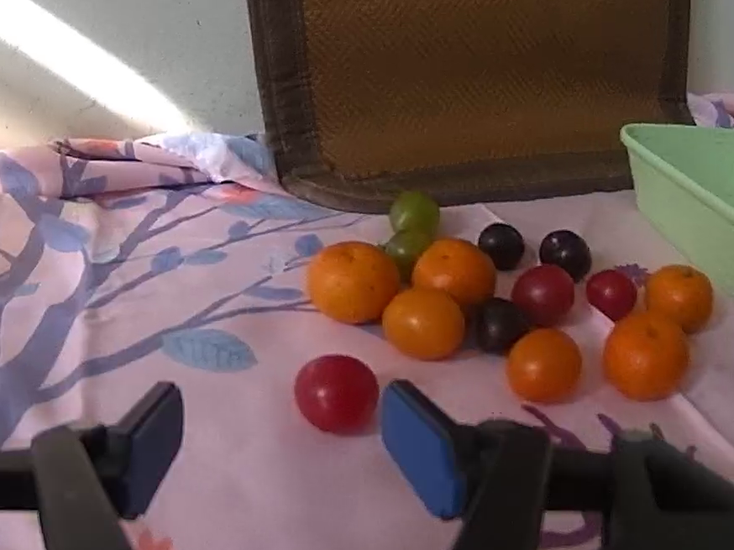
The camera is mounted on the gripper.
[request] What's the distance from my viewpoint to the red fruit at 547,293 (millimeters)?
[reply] 270
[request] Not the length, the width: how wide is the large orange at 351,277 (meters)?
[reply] 0.042
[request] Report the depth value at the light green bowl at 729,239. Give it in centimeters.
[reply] 27.7
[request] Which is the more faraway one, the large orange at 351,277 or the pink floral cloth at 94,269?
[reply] pink floral cloth
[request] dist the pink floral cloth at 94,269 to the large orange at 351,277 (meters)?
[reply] 0.140
